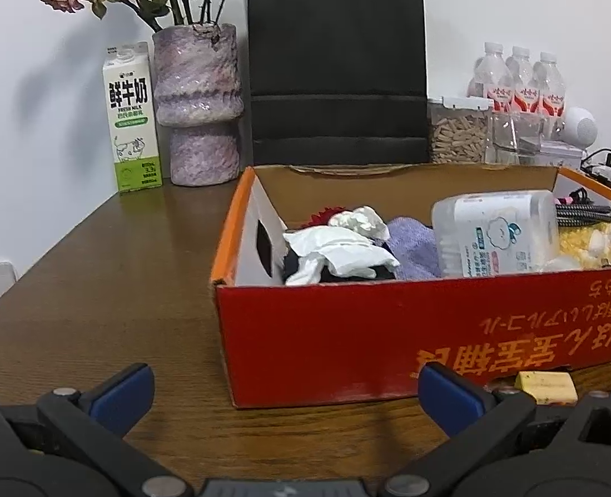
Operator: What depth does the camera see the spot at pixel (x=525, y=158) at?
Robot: 0.596 meters
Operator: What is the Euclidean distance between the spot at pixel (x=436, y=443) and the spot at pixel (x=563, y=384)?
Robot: 0.079 meters
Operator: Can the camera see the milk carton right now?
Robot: yes
